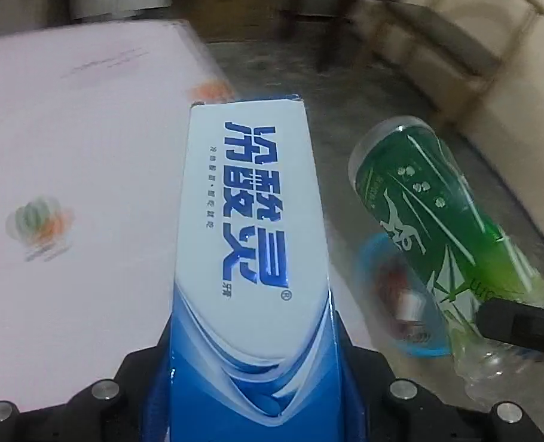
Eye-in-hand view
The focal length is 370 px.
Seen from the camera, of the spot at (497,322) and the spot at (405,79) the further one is the spot at (405,79).
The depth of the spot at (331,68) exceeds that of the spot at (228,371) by 132.1 cm.
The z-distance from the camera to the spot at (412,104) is 141.6 cm.
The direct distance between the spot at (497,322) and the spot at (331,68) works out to 145.1 cm.
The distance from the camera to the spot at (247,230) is 11.2 cm.
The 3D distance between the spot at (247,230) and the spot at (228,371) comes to 4.3 cm.
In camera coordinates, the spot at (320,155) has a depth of 106.8 cm.
